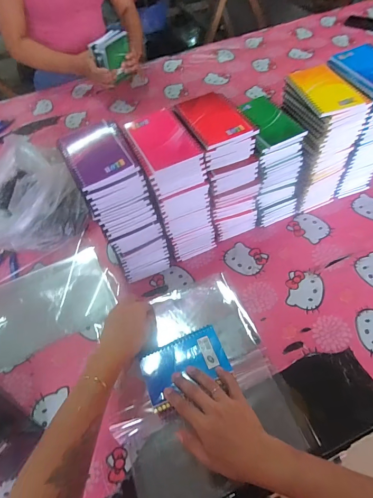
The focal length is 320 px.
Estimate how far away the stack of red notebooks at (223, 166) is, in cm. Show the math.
Opposite edges: (208, 93), (253, 229)
True size ≈ 27.9 cm
Apparent size = √((253 - 208)² + (229 - 93)²) = 143 px
Depth = focal length · true size / apparent size = 320 · 27.9 / 143 = 62.4 cm
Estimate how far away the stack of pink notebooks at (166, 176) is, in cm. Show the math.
Opposite edges: (152, 113), (209, 250)
True size ≈ 28.2 cm
Apparent size = √((209 - 152)² + (250 - 113)²) = 148 px
Depth = focal length · true size / apparent size = 320 · 28.2 / 148 = 61.0 cm
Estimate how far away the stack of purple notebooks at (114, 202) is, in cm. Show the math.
Opposite edges: (84, 127), (154, 274)
True size ≈ 29.7 cm
Apparent size = √((154 - 84)² + (274 - 127)²) = 163 px
Depth = focal length · true size / apparent size = 320 · 29.7 / 163 = 58.3 cm
